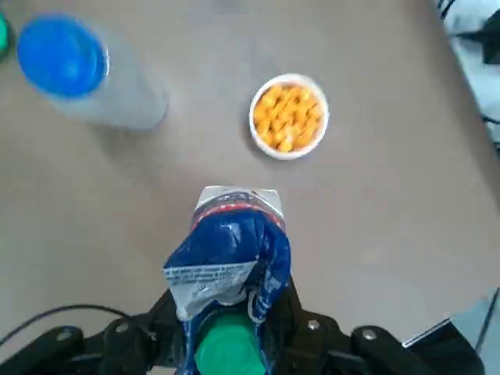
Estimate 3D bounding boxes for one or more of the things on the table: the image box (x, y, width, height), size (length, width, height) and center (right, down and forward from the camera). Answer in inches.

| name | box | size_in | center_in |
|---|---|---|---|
| bottle with blue cap | [17, 14, 150, 116] | [3.1, 2.9, 9.8] | [-6.0, -4.6, 14.2] |

